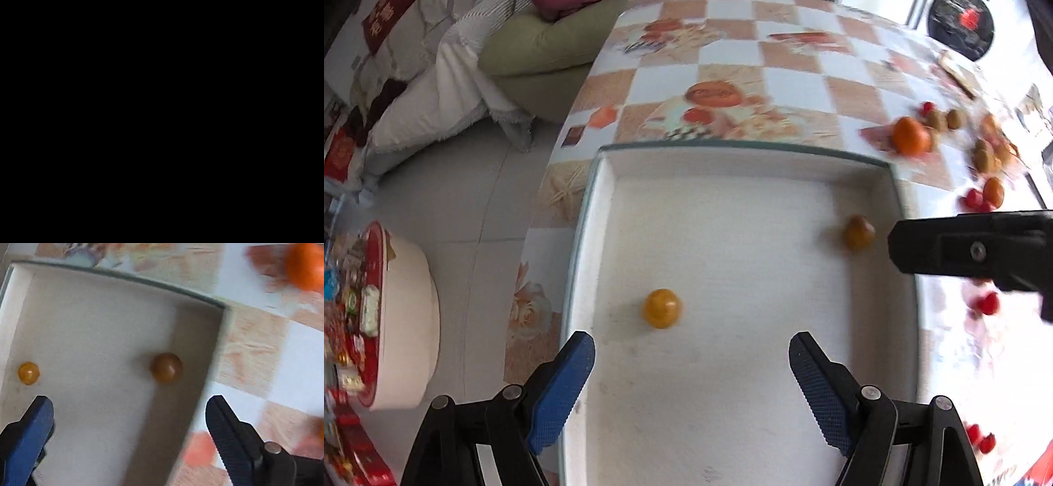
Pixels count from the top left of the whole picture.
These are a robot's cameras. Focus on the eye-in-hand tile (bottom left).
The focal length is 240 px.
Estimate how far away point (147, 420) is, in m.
0.18
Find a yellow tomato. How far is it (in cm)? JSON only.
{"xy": [28, 372], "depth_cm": 20.6}
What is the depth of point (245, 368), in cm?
16.4
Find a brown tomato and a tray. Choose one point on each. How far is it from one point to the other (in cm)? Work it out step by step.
Brown tomato: pixel (166, 367), depth ≈ 17.1 cm
Tray: pixel (119, 280), depth ≈ 18.0 cm
Gap across the image ≈ 7.4 cm
Depth gap = 18.0 - 17.1 = 0.9 cm
Straight-line distance = √(gap across the image² + depth gap²) = √(7.4² + 0.9²) = 7.5 cm
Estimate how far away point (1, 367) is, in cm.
23.3
